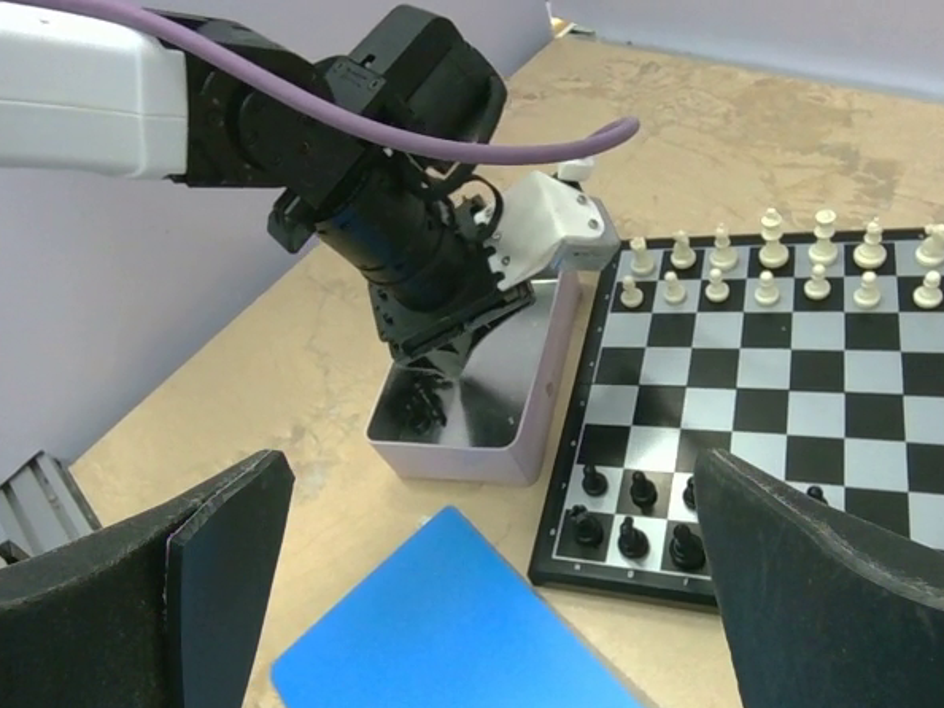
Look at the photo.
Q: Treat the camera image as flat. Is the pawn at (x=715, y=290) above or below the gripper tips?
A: above
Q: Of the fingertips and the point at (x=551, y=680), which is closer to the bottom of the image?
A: the point at (x=551, y=680)
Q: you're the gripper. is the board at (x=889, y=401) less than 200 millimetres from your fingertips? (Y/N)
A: N
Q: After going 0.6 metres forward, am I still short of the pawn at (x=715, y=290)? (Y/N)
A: N
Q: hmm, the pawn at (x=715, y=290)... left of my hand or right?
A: right
